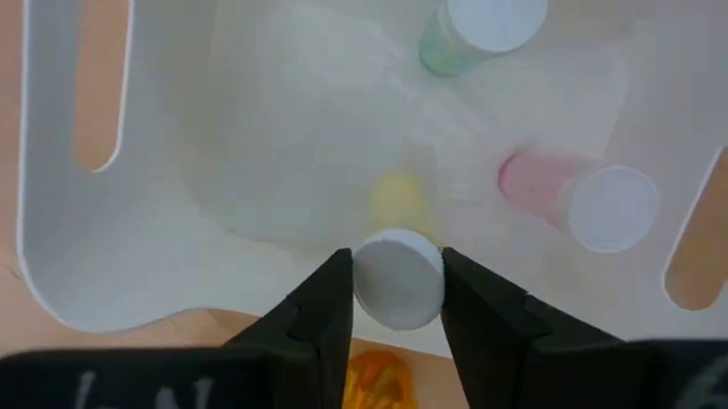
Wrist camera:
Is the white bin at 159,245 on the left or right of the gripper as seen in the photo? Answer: Left, as far as I can tell.
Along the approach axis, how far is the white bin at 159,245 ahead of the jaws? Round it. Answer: 3 centimetres.
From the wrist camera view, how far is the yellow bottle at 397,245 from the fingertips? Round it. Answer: The gap is 2 centimetres.
